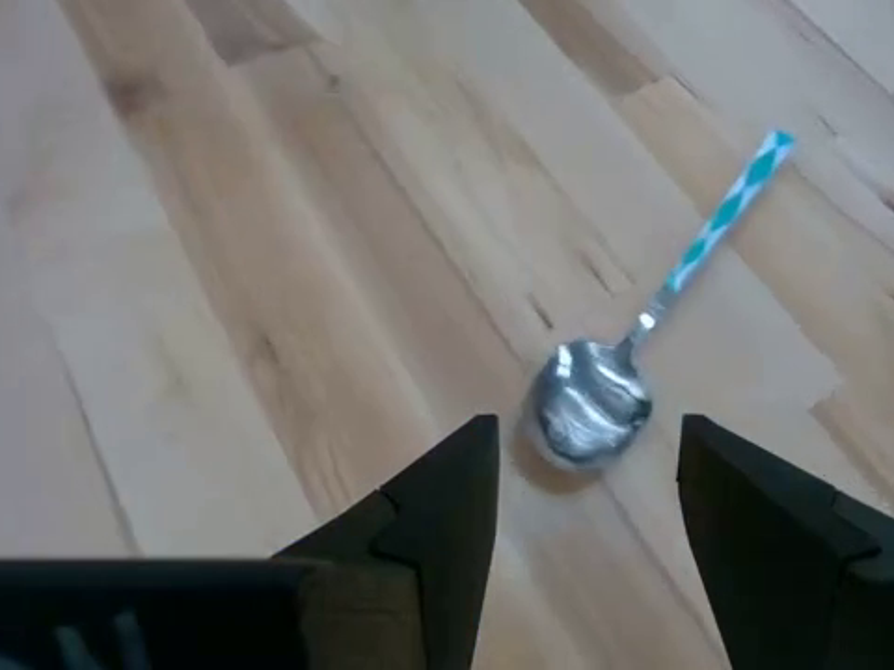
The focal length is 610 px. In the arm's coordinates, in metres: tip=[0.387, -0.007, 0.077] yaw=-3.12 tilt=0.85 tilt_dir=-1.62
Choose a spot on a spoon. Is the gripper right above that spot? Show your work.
Spoon: pixel (591, 404)
Spot straight below the gripper: (549, 523)
Offset right in the picture ≈ 0.012 m
Offset up in the picture ≈ 0.032 m
Picture right, in the arm's axes = (cos(yaw), sin(yaw)) = (cos(-3.12), sin(-3.12)) = (-1.000, -0.022)
Picture up, in the arm's axes = (-sin(yaw), cos(yaw)) = (0.022, -1.000)
Move = offset right × picture right + offset up × picture up = 0.012 × (-1.000, -0.022) + 0.032 × (0.022, -1.000) = (-0.011, -0.032) m
Goal = tip + move = (0.387, -0.007) + (-0.011, -0.032) = (0.376, -0.039) m
Length of the move = √((-0.011)² + (-0.032)²) = 0.034 m
Lined up (within 0.02 m)? 0.034 ≥ 0.02, so no
